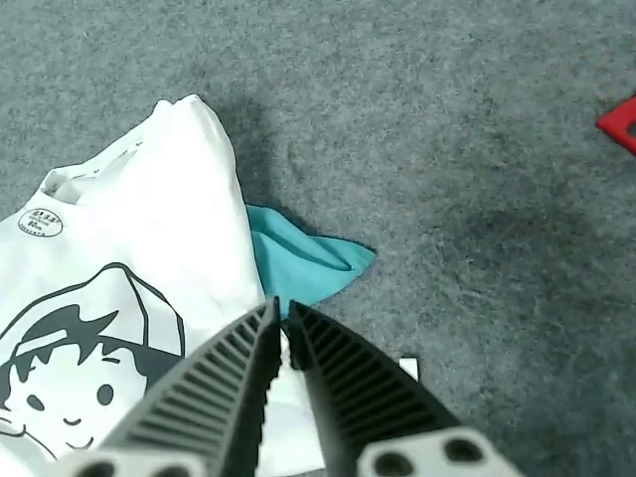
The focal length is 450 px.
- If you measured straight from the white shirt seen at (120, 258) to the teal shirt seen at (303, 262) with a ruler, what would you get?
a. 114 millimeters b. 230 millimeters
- a.
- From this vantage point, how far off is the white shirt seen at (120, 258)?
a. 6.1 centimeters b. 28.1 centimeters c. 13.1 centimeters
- b.
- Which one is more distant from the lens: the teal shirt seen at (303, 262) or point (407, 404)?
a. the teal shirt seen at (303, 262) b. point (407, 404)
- a.
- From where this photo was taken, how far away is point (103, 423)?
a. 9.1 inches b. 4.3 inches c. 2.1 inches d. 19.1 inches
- a.
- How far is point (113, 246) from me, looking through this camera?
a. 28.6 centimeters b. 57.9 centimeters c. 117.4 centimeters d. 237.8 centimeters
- a.
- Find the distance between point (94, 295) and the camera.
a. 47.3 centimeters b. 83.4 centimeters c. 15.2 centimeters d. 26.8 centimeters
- d.
